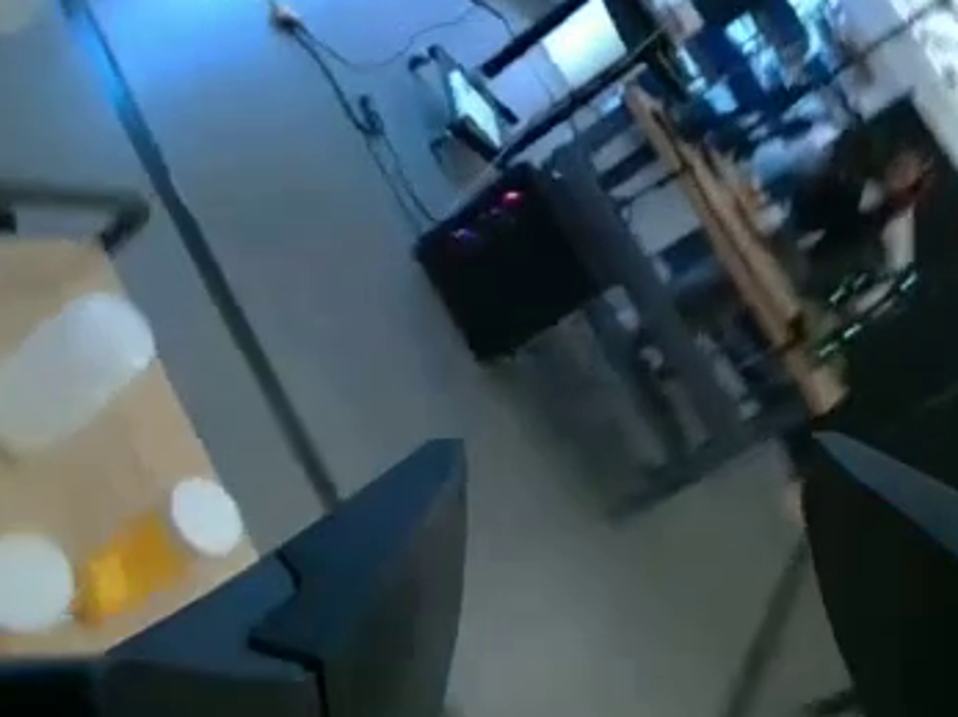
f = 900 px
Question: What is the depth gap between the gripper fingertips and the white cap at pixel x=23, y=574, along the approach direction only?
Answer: 0.102 metres from the fingertips.

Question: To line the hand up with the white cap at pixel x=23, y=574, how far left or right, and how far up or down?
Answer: About 0.156 metres to the left and 0.093 metres down.

